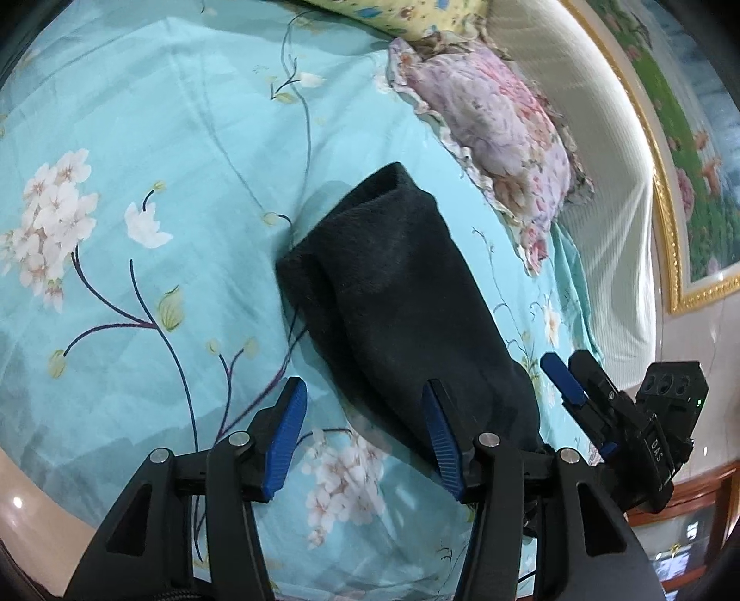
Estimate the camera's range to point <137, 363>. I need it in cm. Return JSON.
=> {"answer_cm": 8.2}
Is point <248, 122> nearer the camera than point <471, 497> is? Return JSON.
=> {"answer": false}
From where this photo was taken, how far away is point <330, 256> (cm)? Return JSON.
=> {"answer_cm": 12.2}
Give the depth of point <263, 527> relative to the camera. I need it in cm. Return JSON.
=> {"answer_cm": 9.5}
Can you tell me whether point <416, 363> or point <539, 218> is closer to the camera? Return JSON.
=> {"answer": "point <416, 363>"}
